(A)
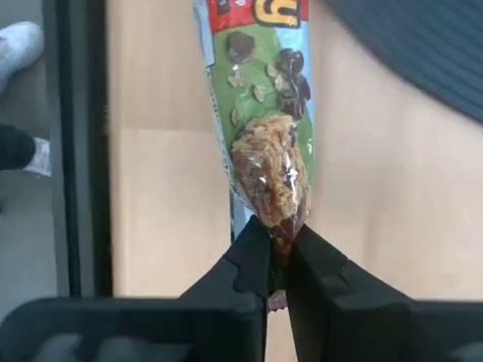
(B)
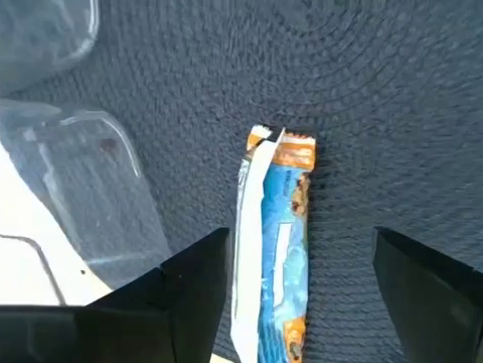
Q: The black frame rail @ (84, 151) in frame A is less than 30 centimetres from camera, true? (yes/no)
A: yes
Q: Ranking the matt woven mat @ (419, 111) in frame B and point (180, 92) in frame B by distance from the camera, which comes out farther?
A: point (180, 92) in frame B
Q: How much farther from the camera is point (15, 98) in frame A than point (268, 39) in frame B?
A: 87.5 centimetres
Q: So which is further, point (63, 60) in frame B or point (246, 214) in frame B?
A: point (63, 60) in frame B
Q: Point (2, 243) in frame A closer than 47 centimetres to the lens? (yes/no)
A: no
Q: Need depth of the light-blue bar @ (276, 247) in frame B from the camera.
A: about 13.3 centimetres
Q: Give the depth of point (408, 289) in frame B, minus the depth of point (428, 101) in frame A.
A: -5.2 centimetres
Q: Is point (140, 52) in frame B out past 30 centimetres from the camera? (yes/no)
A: no
